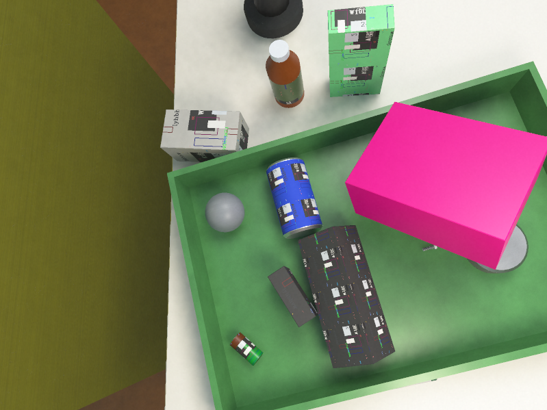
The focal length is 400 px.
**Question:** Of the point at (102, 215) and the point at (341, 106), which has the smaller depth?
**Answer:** The point at (341, 106)

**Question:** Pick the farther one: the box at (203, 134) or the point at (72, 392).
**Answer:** The point at (72, 392)

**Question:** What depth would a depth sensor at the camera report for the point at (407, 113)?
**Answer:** About 0.557m

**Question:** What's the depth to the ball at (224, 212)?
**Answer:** About 0.649m

